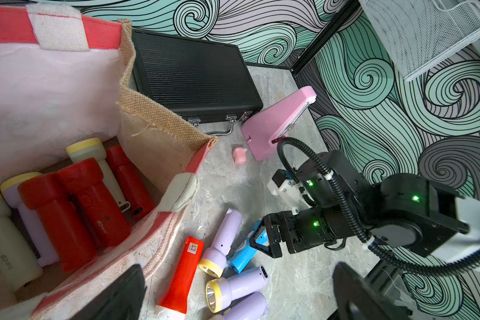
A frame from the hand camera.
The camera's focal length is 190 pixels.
left or right of the jaws: the red flashlight at (x=42, y=192) Left
By how much should the gripper move forward to bring its tips level with the red flashlight at (x=42, y=192)? 13.8 centimeters
